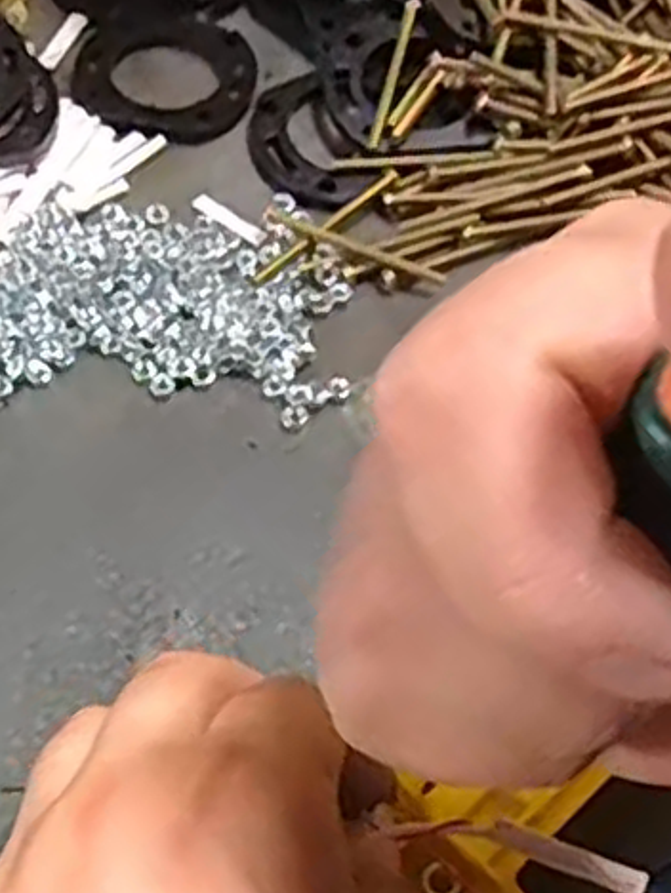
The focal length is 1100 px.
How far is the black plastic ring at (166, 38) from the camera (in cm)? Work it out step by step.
Endpoints: (70, 79), (258, 79)
Physical size ~ 6.1 cm
Size in pixels = 258 - 70 = 188 px
Depth = focal length * physical size / size in pixels = 1100 * 6.1 / 188 = 35.7 cm
